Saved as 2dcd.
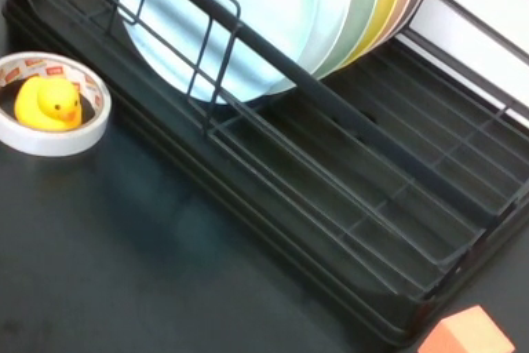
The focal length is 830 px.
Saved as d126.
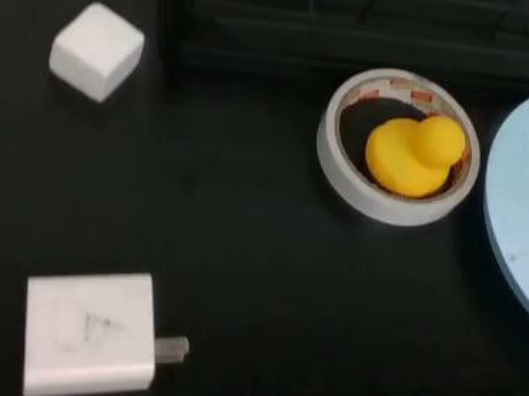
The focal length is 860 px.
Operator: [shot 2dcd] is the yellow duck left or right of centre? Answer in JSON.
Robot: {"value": "left"}
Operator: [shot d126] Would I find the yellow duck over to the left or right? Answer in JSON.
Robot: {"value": "right"}
